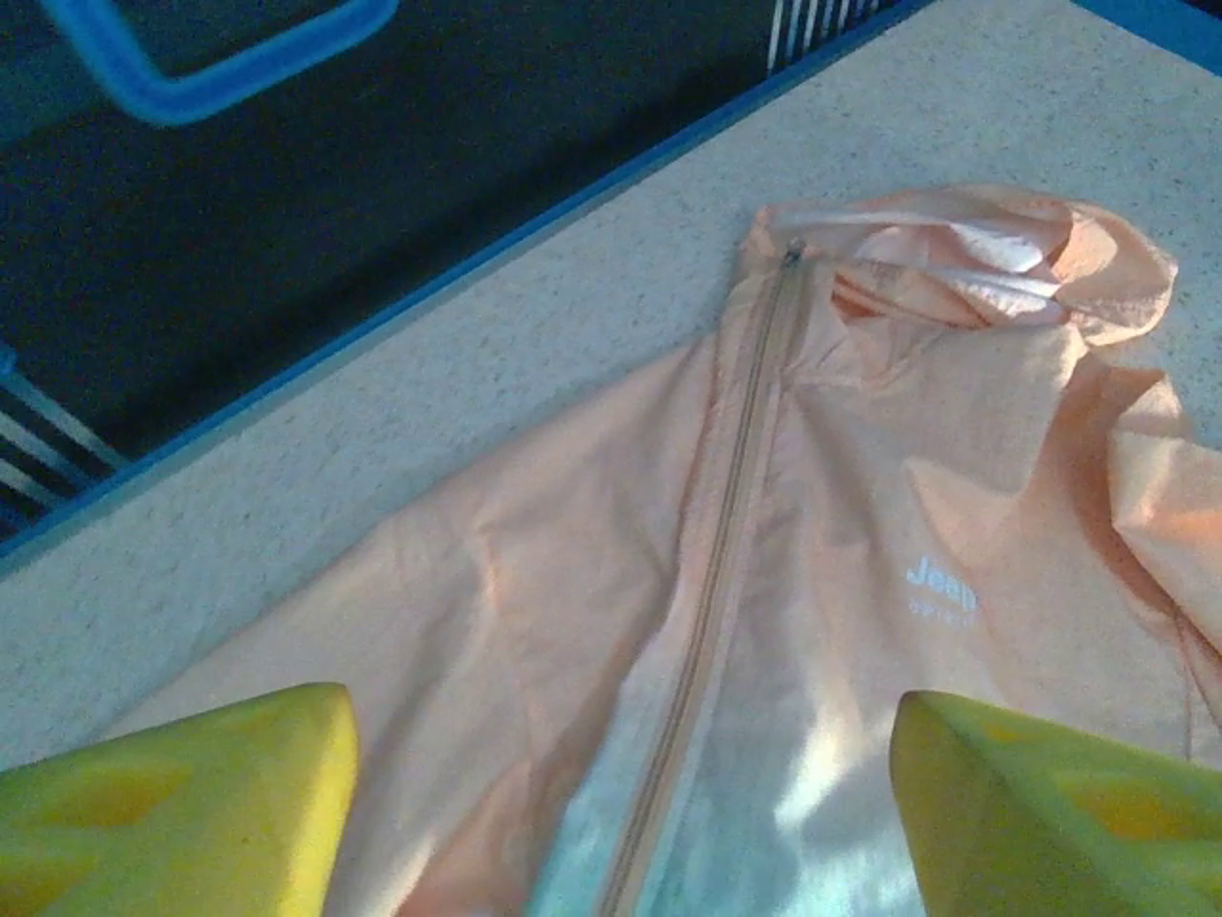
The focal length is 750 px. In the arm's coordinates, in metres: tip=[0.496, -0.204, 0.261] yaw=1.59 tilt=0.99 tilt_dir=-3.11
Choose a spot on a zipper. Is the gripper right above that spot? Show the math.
Zipper: at (652, 803)
Where the gripper would land: (631, 828)
Offset right in the picture: about 0.008 m
Offset up in the picture: about 0.009 m
Picture right, in the arm's axes = (cos(yaw), sin(yaw)) = (cos(1.59), sin(1.59)) = (-0.019, 1.000)
Picture up, in the arm's axes = (-sin(yaw), cos(yaw)) = (-1.000, -0.019)
Move = offset right * picture right + offset up * picture up = 0.008 * (-0.019, 1.000) + 0.009 * (-1.000, -0.019) = (-0.009, 0.008) m
Goal = tip + move = (0.496, -0.204) + (-0.009, 0.008) = (0.487, -0.196) m
Length of the move = sqrt((-0.009)^2 + 0.008^2) = 0.012 m
Lined up (within 0.02 m)? 0.012 < 0.02, so yes
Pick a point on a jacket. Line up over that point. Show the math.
Jacket: at (625, 654)
Where the gripper would land: (631, 828)
Offset right in the picture: about -0.003 m
Offset up in the picture: about 0.068 m
Picture right, in the arm's axes = (cos(yaw), sin(yaw)) = (cos(1.59), sin(1.59)) = (-0.019, 1.000)
Picture up, in the arm's axes = (-sin(yaw), cos(yaw)) = (-1.000, -0.019)
Move = offset right * picture right + offset up * picture up = -0.003 * (-0.019, 1.000) + 0.068 * (-1.000, -0.019) = (-0.068, -0.004) m
Goal = tip + move = (0.496, -0.204) + (-0.068, -0.004) = (0.428, -0.208) m
Length of the move = sqrt((-0.068)^2 + (-0.004)^2) = 0.068 m
Already lined up (within 0.02 m)? 0.068 >= 0.02, so no
